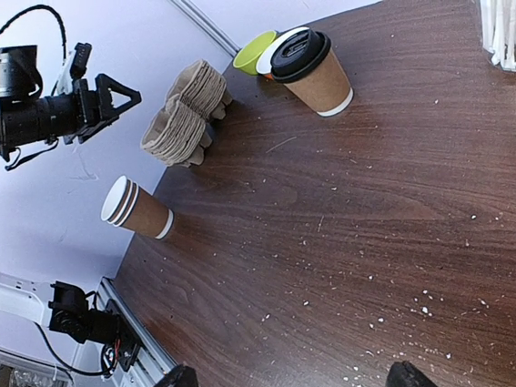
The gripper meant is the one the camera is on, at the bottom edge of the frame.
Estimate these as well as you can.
Quick one: in the hand's frame, is the cup at pixel (306, 66) up or down from the tool line, and how far?
(A) 11.7 cm up
(B) 11.7 cm down
A
Relative to the hand, does the cup at pixel (306, 66) fall on the left or right?
(A) right
(B) left
A
Would the gripper still be short of the cup at pixel (306, 66) after advancing 70 cm in the direction it points?
(A) Yes
(B) No
B
